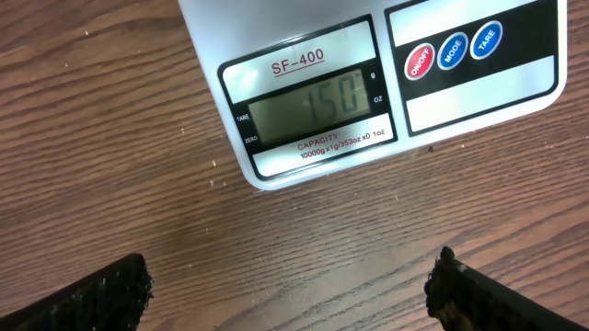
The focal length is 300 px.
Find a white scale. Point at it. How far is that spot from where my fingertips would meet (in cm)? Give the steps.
Where the fingertips would meet: at (293, 272), depth: about 9.5 cm
White scale: at (304, 138), depth: about 13.8 cm
Ahead = object depth - fingertip depth = 13.8 - 9.5 = 4.3 cm
Right of the fingertips: about 0.5 cm
Down from the fingertips: about -4.7 cm
Straight-line distance = sqrt(ahead^2 + right^2 + down^2) = sqrt(4.3^2 + 0.5^2 + (-4.7)^2) = 6.4 cm
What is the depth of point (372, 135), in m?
0.14
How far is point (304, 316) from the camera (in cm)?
17.5
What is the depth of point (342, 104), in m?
0.13
